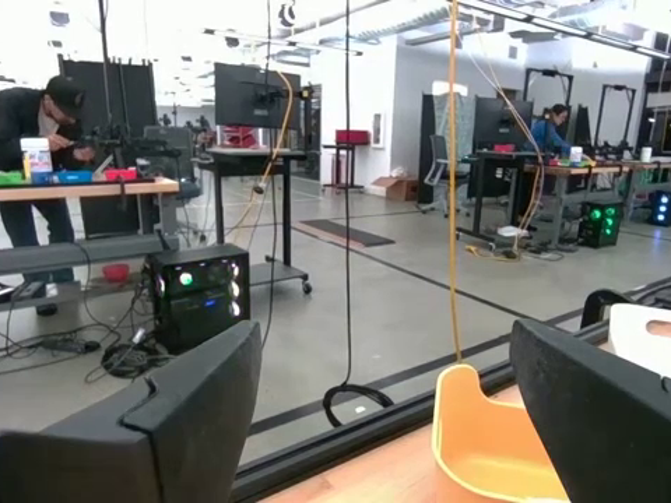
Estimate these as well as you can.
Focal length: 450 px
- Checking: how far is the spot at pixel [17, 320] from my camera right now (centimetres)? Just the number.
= 226.4
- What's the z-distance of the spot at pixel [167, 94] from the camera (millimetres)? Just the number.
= 4224
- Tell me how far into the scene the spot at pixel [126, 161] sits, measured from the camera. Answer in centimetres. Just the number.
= 175.6
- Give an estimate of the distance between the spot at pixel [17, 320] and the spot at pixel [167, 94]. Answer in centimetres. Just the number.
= 266.6
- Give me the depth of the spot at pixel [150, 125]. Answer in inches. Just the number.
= 80.9
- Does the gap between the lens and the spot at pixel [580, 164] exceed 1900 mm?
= Yes.
